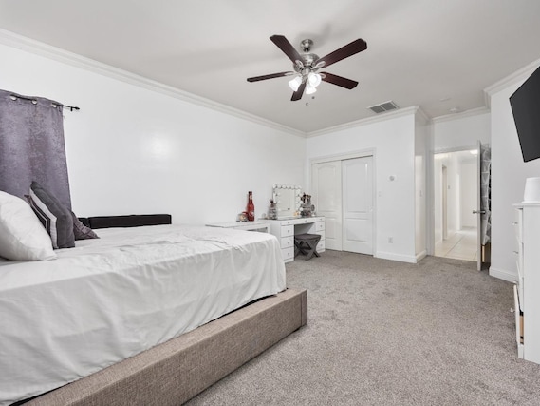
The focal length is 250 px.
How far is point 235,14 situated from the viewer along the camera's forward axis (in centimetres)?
207

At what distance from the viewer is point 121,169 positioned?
3030 millimetres

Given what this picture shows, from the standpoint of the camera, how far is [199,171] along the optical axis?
3.81m

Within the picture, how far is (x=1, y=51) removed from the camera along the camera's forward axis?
7.81ft

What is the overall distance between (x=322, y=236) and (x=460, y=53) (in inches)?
138

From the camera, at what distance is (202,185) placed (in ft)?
12.6

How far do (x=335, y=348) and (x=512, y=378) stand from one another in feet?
3.37

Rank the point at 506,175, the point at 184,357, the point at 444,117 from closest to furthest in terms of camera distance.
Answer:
the point at 184,357, the point at 506,175, the point at 444,117

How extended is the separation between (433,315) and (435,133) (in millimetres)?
3636

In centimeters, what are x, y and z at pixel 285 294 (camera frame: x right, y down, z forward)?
(12, 71, 197)

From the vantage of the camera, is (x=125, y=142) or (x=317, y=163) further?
(x=317, y=163)

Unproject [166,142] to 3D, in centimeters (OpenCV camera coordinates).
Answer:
(-137, -81, 344)

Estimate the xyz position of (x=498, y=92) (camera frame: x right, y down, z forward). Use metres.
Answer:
(3.01, -1.45, 3.21)

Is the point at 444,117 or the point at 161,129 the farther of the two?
the point at 444,117

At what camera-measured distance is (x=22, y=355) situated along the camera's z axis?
0.96 metres

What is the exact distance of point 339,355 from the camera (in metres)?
1.73

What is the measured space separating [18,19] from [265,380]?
337 cm

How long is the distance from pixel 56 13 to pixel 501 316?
180 inches

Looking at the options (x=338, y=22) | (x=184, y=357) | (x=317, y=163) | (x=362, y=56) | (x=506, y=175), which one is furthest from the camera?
(x=317, y=163)

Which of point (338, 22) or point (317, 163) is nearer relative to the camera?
point (338, 22)

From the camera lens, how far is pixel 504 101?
10.3 feet

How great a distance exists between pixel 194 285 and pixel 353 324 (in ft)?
4.72

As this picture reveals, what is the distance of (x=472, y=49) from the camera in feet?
8.10
